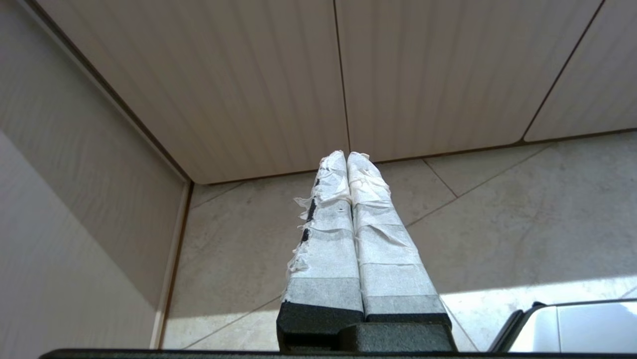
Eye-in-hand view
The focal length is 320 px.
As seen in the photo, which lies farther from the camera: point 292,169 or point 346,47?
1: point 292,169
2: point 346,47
1: point 292,169
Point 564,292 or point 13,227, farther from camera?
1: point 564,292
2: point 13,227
1: point 564,292
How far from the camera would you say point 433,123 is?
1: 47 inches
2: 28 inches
2: 28 inches
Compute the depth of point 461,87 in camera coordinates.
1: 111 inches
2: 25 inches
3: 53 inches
2: 25 inches
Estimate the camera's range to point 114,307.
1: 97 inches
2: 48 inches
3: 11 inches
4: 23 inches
4: 23 inches
